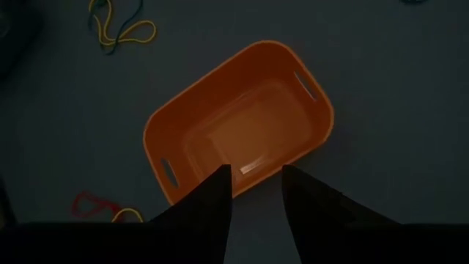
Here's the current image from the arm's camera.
<question>How far forward must the end effector still travel before its fingertips draw level with the orange basket @ (248, 119)?
[1] 91 millimetres
[2] 148 millimetres</question>
<answer>[2] 148 millimetres</answer>
